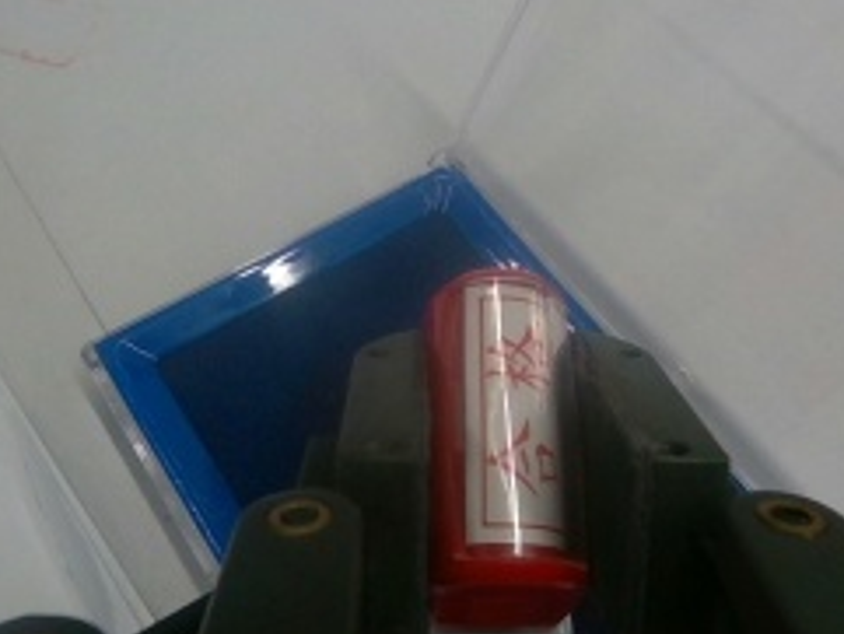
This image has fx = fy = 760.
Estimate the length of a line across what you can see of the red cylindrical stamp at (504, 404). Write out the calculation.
Actual size ~ 4.6 cm
Opposite edges: (502, 271), (508, 628)
Size in pixels = sqrt((508 - 502)**2 + (628 - 271)**2) = 357 px
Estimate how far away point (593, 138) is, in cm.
19.6
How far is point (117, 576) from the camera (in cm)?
13.6
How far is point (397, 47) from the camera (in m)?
0.21
